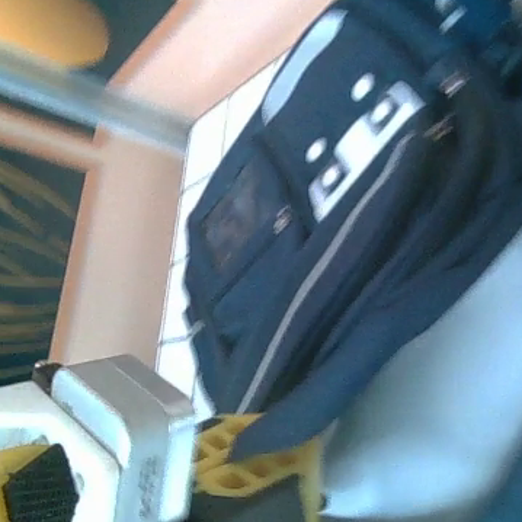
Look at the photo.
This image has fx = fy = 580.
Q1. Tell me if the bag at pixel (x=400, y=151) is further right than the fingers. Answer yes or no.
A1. yes

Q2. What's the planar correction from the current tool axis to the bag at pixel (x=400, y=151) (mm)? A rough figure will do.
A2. right by 38, down by 31

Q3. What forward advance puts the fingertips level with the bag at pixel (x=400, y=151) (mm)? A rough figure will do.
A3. 296

